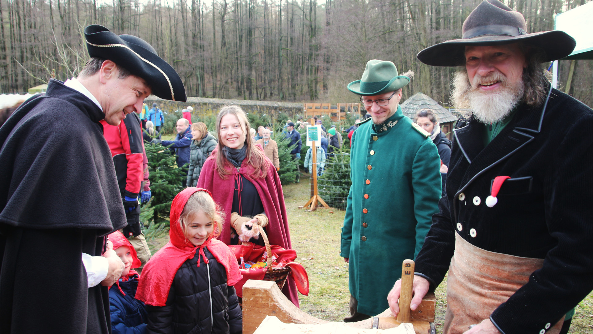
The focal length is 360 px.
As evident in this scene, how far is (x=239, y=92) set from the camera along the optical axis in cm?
3616

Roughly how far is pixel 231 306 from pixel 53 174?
1.58 meters

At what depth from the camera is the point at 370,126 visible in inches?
112

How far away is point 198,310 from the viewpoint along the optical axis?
2203mm

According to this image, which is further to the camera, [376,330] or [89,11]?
[89,11]

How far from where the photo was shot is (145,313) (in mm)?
2406

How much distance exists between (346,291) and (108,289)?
10.4 feet

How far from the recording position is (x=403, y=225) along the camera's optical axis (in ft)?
8.42

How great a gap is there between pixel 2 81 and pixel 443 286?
28.2 metres

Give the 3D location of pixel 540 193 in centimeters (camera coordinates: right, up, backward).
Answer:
(88, -9, -130)

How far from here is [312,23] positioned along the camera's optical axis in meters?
38.7

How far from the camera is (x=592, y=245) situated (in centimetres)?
115

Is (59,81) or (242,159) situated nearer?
(59,81)

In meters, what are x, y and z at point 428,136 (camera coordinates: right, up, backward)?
(0.93, 0.22, -2.54)

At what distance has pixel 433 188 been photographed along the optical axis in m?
2.42

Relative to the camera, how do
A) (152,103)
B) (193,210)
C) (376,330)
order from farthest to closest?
(152,103) > (193,210) > (376,330)

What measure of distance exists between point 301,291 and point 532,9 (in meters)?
21.4

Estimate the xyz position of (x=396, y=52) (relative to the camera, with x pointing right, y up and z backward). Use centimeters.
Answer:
(677, 776, -2464)

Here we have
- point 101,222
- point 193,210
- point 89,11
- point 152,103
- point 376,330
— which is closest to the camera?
point 376,330

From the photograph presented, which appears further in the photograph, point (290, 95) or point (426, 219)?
point (290, 95)

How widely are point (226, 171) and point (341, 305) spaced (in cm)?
220

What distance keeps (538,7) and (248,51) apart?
2523cm

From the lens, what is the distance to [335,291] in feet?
15.3
